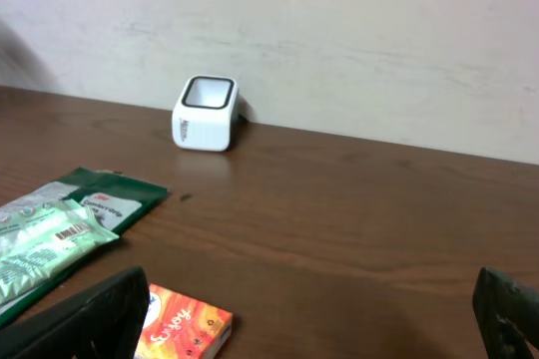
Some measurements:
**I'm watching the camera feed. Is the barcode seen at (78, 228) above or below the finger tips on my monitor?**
Above.

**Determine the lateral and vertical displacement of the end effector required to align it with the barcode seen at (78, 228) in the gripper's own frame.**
21.0 cm left, 9.3 cm down.

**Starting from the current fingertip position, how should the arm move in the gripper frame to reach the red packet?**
8.3 cm left, 11.3 cm down, 8.7 cm forward.

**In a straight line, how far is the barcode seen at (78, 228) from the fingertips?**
About 28.8 cm.

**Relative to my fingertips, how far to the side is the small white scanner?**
15.6 cm left.

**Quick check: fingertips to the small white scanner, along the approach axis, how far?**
About 40.8 cm.

